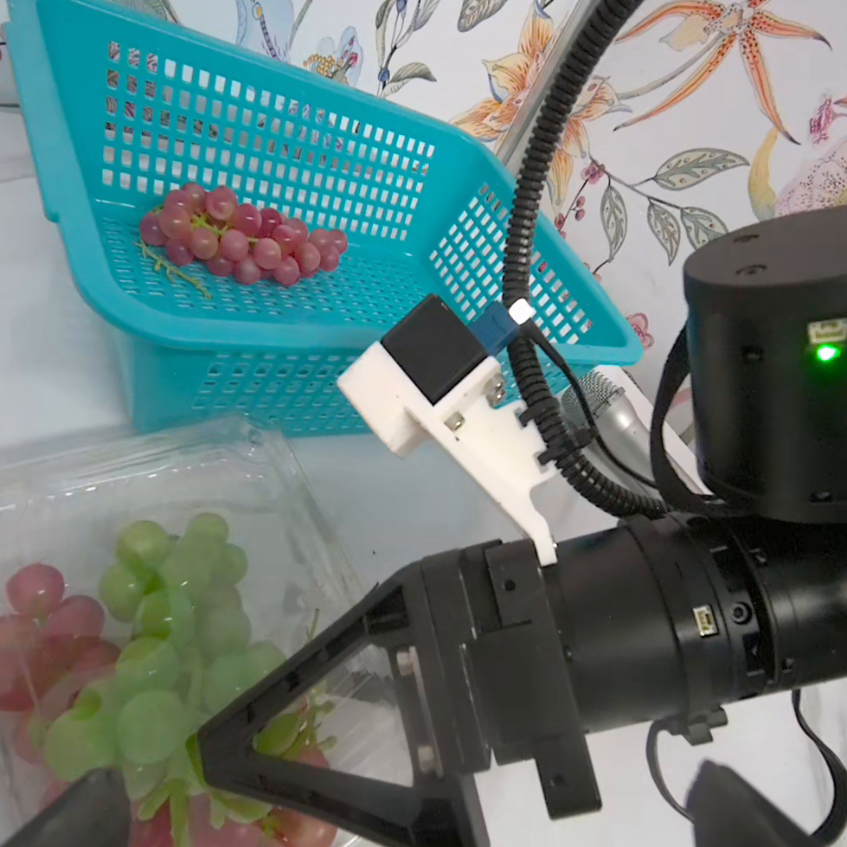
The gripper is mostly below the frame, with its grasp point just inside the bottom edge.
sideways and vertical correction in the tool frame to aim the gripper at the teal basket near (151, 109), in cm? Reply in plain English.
To line the gripper up with the teal basket near (151, 109) in its own frame, it should move 16.4cm to the left and 11.4cm up.
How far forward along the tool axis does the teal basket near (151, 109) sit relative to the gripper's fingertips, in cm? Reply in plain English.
Depth-wise, along the approach, the teal basket near (151, 109) lies in front of the fingers by 36.2cm.
